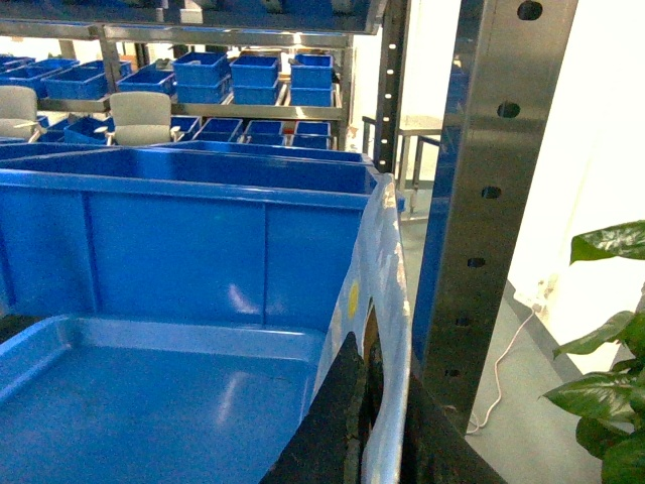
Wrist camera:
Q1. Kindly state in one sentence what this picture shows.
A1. The picture shows a gripper in front of large blue bins, with storage racks behind them and a perforated metal post and a green plant to the right.

Q2. Would you say the steel post located at [484, 202] sits under 43 centimeters away from the camera?
A2. yes

Q3. How much more distant than point [112, 297] is point [581, 390]? Roughly is fine.
A3. 50 centimeters

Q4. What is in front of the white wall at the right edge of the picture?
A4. A plant with green leaves is in front of the white wall.

Q5. What's the distance between the leafy plant located at [610, 404] and the steel post located at [484, 202]? Roughly is fine.
A5. 92 centimeters

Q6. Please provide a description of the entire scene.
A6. Large blue bins occupy the left and centre of the view, with rows of smaller blue bins on racks behind them. A tall metal post with round holes stands to the right, near a white wall, a cable on the floor and a leafy green plant. Part of the gripper, with a pale finger and dark parts, is visible at the bottom.

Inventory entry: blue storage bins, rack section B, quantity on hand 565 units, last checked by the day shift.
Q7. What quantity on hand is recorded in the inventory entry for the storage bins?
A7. 565 units

Q8. Point [351, 363] and point [299, 315]: which is further from the camera?
A8. point [299, 315]

